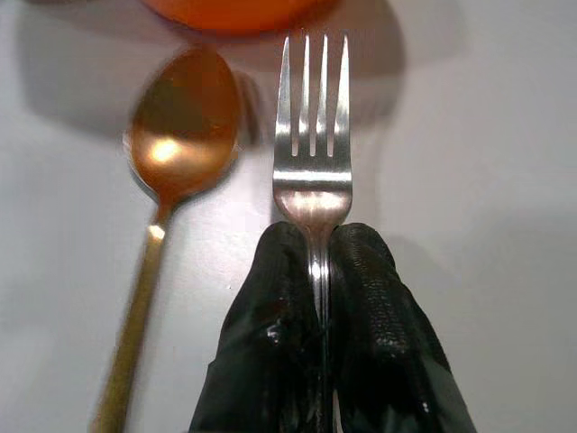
- the fork at [313, 185] depth: 10.6cm
- distance from camera to point [91, 296]: 10.6cm
- 3D distance between point [46, 372] and the fork at [313, 185]: 8.8cm
